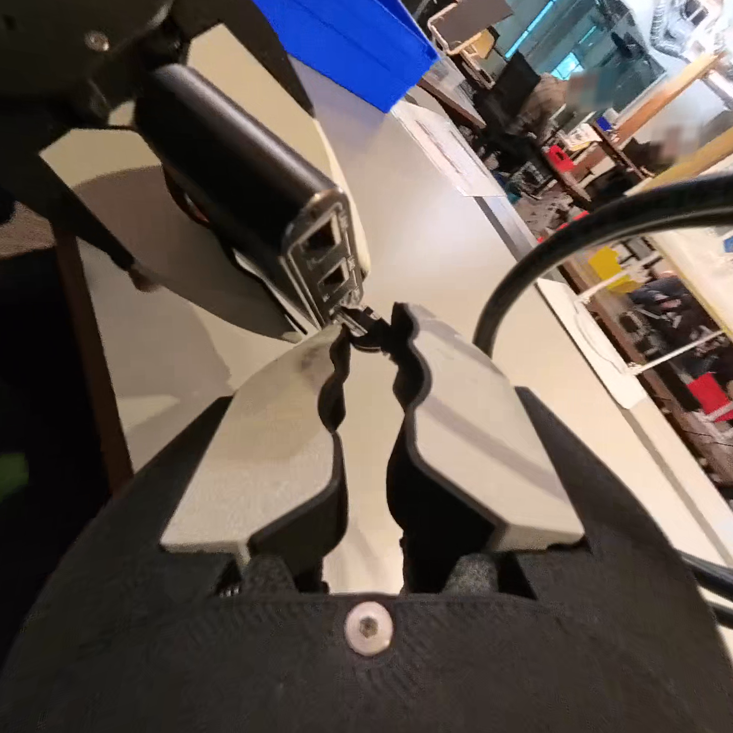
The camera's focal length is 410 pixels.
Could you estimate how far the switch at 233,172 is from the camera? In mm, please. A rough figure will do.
about 86 mm

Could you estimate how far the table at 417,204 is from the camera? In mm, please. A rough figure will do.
about 479 mm

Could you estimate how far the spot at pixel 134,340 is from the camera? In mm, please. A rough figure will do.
about 182 mm

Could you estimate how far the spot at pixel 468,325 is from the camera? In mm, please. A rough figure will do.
about 392 mm

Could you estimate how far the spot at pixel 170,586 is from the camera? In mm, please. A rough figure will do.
about 60 mm

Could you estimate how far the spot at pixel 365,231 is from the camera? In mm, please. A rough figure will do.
about 365 mm

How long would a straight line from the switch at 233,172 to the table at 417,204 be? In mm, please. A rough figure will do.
about 432 mm

